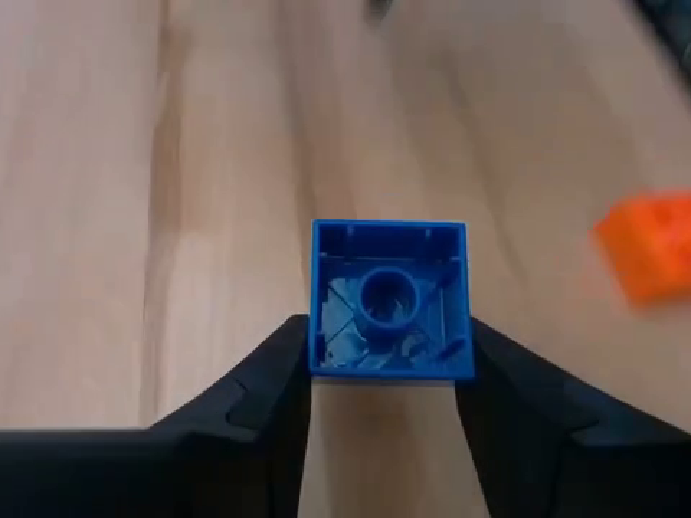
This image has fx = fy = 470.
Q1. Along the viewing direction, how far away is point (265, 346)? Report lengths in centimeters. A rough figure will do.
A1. Approximately 9 centimeters.

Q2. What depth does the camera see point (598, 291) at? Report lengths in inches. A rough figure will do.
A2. 6 inches, roughly.

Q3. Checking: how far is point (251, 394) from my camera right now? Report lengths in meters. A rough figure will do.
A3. Roughly 0.07 meters.

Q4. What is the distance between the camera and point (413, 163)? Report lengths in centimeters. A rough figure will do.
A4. The depth is 17 centimeters.

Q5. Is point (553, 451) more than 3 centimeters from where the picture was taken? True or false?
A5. True

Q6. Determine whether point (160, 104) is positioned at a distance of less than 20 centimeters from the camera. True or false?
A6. True

